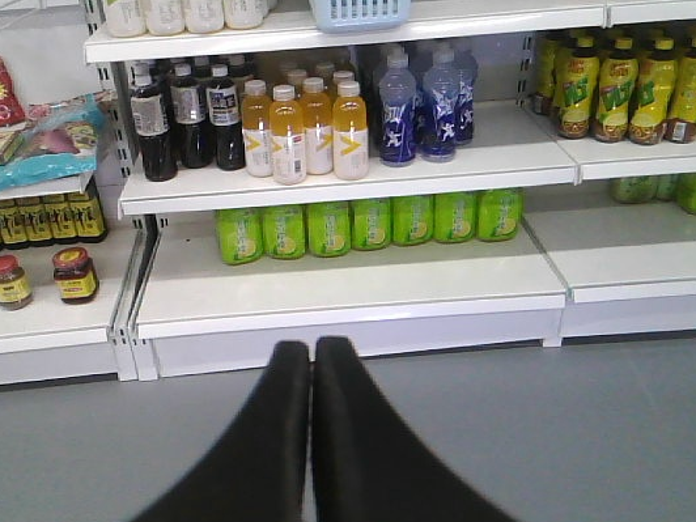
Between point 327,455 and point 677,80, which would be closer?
point 327,455

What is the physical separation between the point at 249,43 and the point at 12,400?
896 millimetres

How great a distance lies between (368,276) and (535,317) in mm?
364

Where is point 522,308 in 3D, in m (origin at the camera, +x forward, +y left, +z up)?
(1.384, -0.363, -0.098)

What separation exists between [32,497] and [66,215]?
66.0 cm

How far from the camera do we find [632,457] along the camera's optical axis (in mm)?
1207

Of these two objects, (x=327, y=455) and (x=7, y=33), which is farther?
(x=7, y=33)

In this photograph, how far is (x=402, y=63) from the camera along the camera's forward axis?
3.948 ft

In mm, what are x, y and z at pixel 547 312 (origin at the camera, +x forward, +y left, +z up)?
(1405, -420, -107)

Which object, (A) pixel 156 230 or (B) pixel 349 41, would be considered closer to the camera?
(B) pixel 349 41

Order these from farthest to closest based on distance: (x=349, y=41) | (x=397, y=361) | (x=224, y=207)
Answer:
(x=397, y=361), (x=224, y=207), (x=349, y=41)

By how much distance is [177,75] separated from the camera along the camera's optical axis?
124.3 cm

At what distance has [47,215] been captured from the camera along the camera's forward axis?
1518 mm

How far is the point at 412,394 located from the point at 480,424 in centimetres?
14.5

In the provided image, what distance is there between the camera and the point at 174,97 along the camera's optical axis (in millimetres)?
1248

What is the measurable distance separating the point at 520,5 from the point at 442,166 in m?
0.326

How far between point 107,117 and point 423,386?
916 mm

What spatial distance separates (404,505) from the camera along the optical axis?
0.229ft

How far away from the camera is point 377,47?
4.216ft

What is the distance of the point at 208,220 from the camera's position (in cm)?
163.9

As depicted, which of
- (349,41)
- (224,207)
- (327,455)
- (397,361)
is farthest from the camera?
(397,361)

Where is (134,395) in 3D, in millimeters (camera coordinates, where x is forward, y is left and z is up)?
(1359, 450, -284)

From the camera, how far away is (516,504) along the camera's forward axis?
1132 mm
